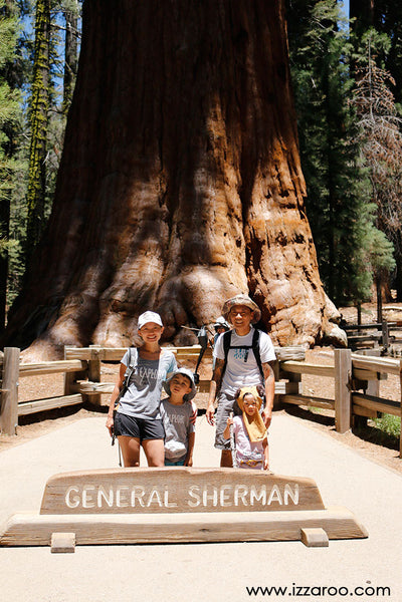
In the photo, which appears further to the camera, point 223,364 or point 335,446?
point 335,446

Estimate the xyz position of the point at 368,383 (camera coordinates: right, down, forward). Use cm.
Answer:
(231, 115, 795)

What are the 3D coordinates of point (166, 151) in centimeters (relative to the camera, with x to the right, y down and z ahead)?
(-81, -351, 1342)

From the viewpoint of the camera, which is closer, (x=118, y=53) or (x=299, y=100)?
(x=118, y=53)

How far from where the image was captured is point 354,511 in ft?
14.5

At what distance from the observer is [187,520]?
365cm

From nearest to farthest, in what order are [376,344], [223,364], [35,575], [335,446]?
[35,575] < [223,364] < [335,446] < [376,344]

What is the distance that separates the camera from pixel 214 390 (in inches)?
179

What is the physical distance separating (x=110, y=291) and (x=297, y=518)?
29.0 ft

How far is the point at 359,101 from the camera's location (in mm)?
24000

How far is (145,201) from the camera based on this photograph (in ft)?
42.5

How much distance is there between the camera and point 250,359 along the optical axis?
4410 millimetres

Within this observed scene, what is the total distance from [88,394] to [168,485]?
5.95m

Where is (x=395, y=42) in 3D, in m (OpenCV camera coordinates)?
(10.01, -13.33, 29.58)

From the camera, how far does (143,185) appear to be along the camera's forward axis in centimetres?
1309

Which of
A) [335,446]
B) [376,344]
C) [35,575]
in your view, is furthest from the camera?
[376,344]

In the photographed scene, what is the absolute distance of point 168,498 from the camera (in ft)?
12.1

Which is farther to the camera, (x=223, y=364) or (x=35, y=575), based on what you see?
(x=223, y=364)

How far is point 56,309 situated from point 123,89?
18.4 feet

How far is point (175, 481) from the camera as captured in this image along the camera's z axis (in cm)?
367

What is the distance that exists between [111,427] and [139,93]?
36.8 ft

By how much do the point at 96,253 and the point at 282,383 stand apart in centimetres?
544

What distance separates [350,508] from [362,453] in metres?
2.33
